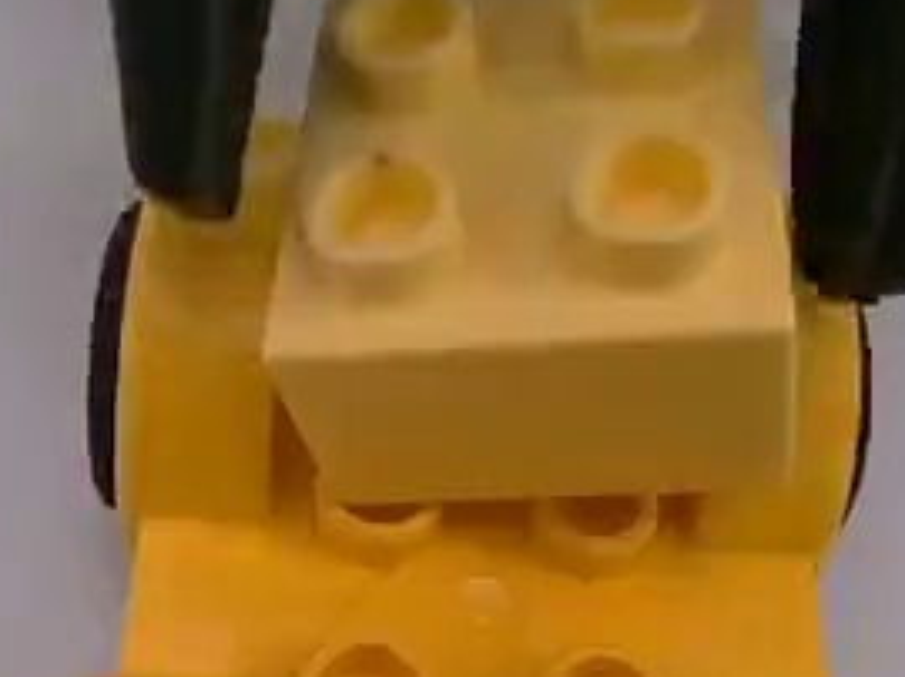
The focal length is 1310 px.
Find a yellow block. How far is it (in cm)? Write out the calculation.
Position in the image: (534, 283)
Opposite edges: (282, 248), (787, 214)
Apparent size = √((787 − 282)² + (248 − 214)²) = 506 px
Real size ≈ 3.2 cm
Distance from the camera = focal length × real size ÷ apparent size = 1310 × 3.2 ÷ 506 = 8.3 cm
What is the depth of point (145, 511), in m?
0.10
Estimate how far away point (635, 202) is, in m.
0.08
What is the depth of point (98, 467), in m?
0.11
